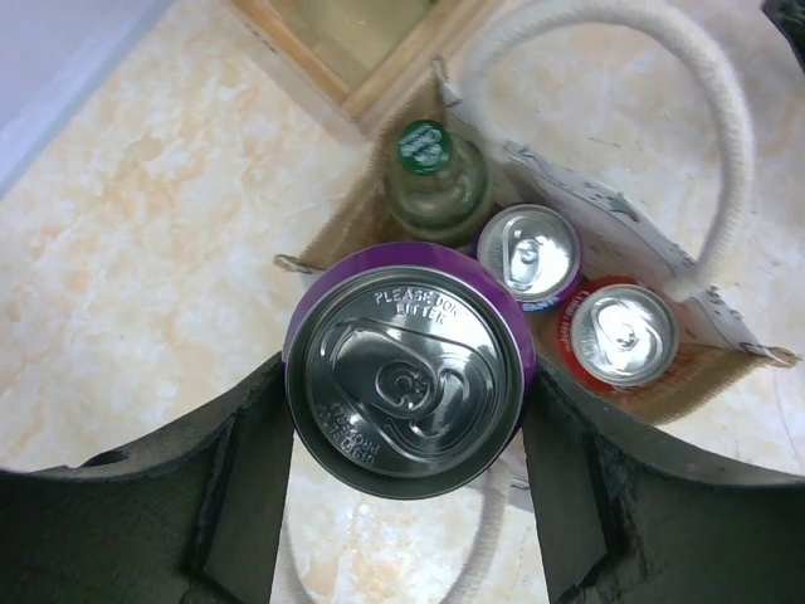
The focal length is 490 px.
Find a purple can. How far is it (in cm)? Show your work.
Pixel: (409, 357)
Edges: (316, 459), (496, 279)
Span in the image = √((496 - 316)² + (459 - 279)²) = 255 px
Physical span ≈ 6.2 cm
Distance = focal length · physical span / span in the image = 490 · 6.2 / 255 = 11.9 cm
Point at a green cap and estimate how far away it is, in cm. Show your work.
Pixel: (425, 144)
Edges: (398, 147), (452, 147)
Span in the image = 452 - 398 = 54 px
Physical span ≈ 2.5 cm
Distance = focal length · physical span / span in the image = 490 · 2.5 / 54 = 22.7 cm
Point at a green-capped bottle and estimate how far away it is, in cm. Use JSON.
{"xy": [437, 179], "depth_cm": 24.5}
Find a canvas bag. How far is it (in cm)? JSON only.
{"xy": [720, 351], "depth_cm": 24.9}
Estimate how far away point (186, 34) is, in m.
0.441
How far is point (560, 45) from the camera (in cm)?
38.5
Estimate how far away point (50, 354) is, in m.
0.448
